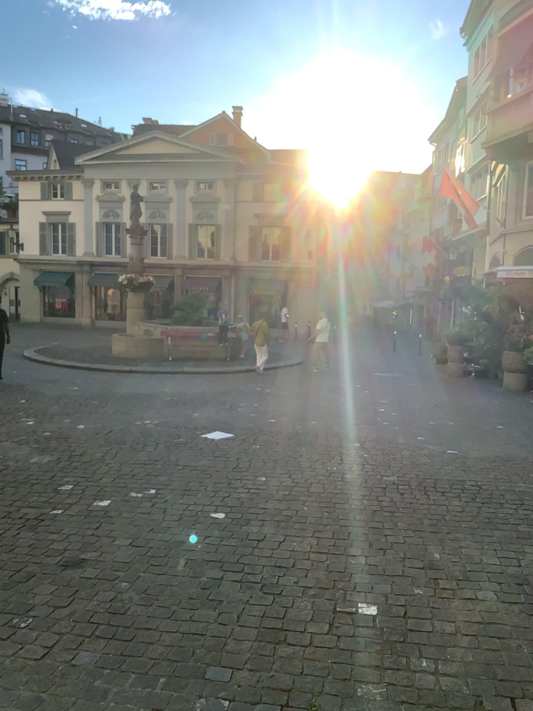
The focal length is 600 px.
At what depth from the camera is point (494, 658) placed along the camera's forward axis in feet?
7.72

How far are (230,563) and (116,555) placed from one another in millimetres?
638

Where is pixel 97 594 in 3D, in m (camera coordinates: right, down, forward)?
(-0.80, 1.17, 2.83)

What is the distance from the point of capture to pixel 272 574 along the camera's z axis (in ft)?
9.98

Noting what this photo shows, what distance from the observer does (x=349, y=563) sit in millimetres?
3188

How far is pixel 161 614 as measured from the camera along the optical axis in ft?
8.71

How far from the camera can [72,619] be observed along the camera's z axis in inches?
103

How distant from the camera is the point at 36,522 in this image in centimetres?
377

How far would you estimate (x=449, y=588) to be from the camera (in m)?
2.93

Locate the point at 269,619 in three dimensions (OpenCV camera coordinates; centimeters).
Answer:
(2, 119, 261)

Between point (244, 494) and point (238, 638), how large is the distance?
189 cm

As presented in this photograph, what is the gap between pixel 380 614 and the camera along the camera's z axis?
2.67m

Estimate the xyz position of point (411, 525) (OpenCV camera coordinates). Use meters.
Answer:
(0.92, 1.12, 3.77)

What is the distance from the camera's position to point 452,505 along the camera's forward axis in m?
4.13
